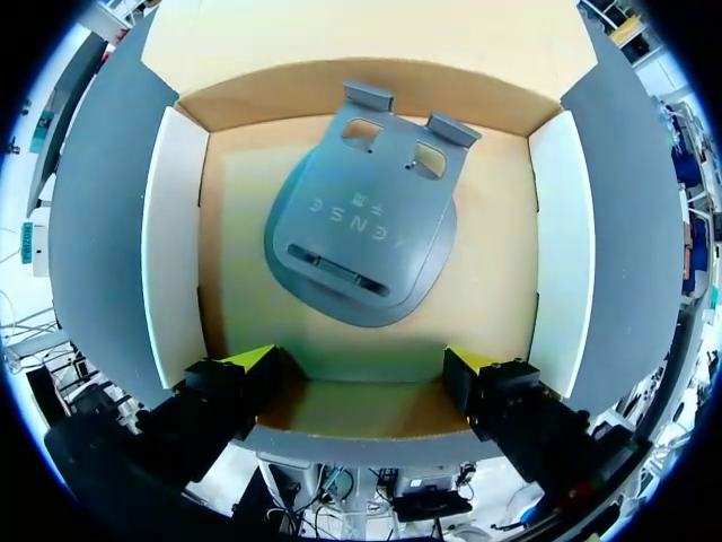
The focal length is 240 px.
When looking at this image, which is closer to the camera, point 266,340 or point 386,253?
point 386,253

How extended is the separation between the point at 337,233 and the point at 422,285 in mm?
42

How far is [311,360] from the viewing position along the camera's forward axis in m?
0.110

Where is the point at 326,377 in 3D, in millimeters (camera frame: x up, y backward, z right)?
(-57, -110, -18)

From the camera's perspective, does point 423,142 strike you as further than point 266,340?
No

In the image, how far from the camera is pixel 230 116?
0.097 metres

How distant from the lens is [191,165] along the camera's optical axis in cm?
9.9

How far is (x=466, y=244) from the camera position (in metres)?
0.101

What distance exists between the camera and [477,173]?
101mm

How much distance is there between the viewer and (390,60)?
0.067 metres

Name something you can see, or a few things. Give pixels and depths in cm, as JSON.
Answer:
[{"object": "open box", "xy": [173, 242], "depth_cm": 9.4}, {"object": "metal phone stand", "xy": [361, 237], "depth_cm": 8.9}]

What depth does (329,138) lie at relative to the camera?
89 millimetres

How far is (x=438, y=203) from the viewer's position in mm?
89

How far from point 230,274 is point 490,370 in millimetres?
122

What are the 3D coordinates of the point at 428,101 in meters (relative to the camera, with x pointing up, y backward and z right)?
(0.077, -0.090, 0.031)

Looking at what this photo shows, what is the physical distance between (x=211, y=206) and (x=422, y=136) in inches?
4.39

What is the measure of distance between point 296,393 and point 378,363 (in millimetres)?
43
